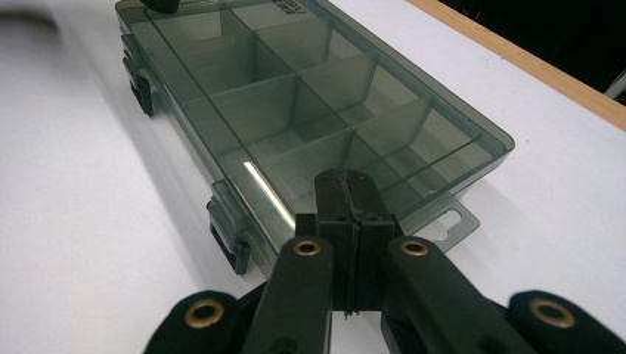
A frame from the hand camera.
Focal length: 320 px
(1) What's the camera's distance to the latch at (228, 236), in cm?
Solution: About 12.5 cm.
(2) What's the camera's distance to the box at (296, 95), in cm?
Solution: About 18.4 cm.
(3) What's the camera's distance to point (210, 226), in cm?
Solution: About 14.9 cm.
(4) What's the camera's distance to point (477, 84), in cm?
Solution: About 27.7 cm.
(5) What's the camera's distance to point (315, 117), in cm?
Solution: About 17.7 cm.
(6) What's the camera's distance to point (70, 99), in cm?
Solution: About 19.7 cm.
